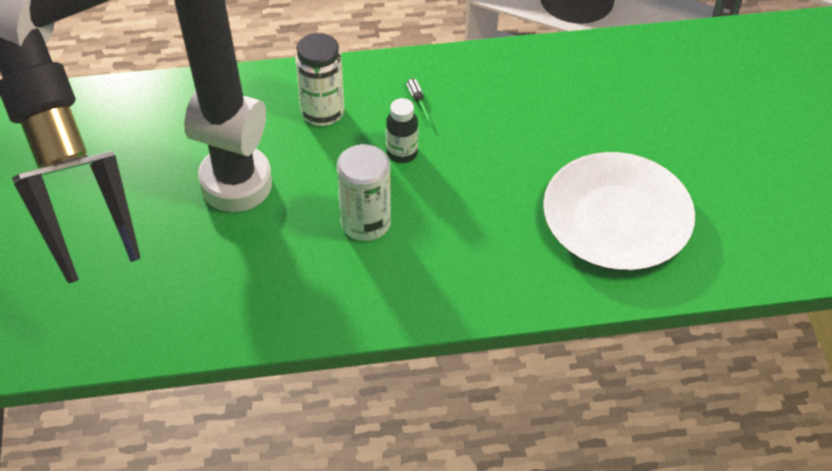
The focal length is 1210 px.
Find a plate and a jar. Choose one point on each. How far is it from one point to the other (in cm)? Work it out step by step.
Plate: pixel (619, 210), depth ~ 160.9 cm
Jar: pixel (320, 78), depth ~ 162.5 cm
Difference across the image ~ 43.8 cm
Depth difference = 162.5 - 160.9 = 1.6 cm
Distance = sqrt(difference across the image**2 + depth difference**2) = sqrt(43.8**2 + 1.6**2) = 43.8 cm
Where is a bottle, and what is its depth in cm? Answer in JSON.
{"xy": [401, 131], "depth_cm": 161.3}
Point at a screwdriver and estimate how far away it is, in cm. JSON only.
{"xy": [417, 95], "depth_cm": 172.3}
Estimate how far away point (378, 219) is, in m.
1.55
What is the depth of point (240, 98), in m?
1.49
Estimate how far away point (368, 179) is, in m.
1.49
